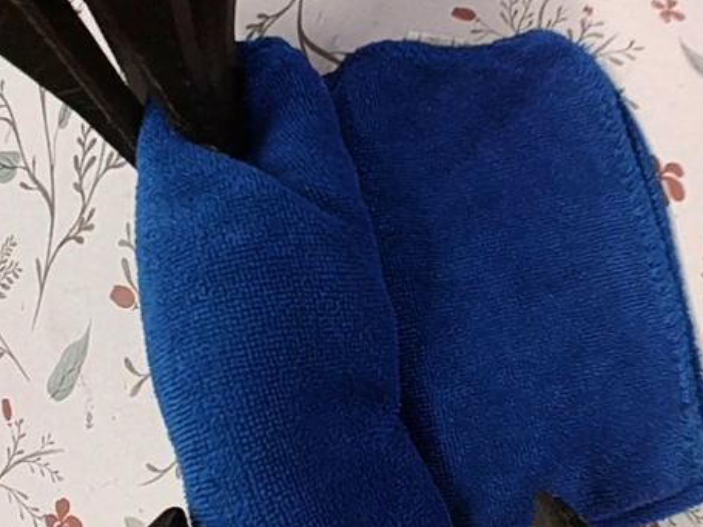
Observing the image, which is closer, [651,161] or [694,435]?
[694,435]

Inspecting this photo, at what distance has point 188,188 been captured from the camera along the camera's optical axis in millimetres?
105

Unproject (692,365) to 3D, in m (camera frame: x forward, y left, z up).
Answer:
(0.123, -0.095, -0.028)

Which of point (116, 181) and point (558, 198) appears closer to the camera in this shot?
point (558, 198)

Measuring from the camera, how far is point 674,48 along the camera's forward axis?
0.476 feet

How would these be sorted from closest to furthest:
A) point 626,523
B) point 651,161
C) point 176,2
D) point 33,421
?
point 176,2 < point 626,523 < point 651,161 < point 33,421

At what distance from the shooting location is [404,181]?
148 mm

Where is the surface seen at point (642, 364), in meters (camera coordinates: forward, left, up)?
(0.125, -0.078, -0.027)

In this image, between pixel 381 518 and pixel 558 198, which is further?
pixel 558 198

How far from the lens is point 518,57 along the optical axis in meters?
0.15

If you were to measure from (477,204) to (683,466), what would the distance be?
0.10m

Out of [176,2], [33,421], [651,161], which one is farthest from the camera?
[33,421]

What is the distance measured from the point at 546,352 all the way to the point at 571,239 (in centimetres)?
3.2

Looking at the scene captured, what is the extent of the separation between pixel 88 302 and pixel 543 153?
0.508ft

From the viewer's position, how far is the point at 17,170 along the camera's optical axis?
18.7cm

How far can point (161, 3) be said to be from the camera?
8.6 centimetres

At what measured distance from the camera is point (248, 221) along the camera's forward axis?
10.2 centimetres

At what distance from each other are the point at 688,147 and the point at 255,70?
0.13 m

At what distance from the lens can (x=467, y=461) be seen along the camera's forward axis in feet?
0.42

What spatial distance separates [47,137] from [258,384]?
161 millimetres

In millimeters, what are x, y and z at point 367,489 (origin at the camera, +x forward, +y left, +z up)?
(97, -3, -44)

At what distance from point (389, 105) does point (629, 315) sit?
9.3cm

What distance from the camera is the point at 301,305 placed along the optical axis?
0.10 m
